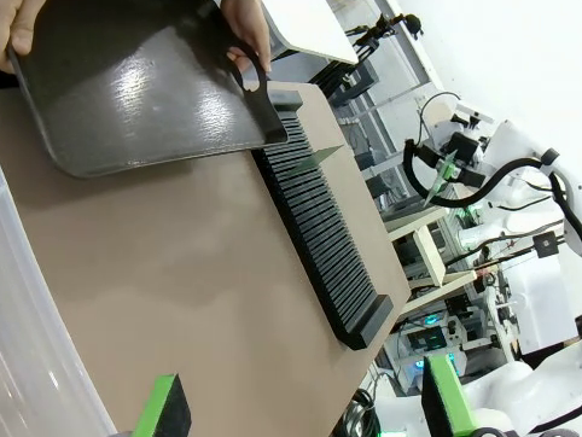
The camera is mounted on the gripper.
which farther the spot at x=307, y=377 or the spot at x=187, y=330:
the spot at x=307, y=377
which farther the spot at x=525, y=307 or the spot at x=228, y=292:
the spot at x=525, y=307
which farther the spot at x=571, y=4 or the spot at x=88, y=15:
the spot at x=571, y=4
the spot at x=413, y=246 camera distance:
242 cm
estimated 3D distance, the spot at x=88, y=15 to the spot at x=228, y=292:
39 cm
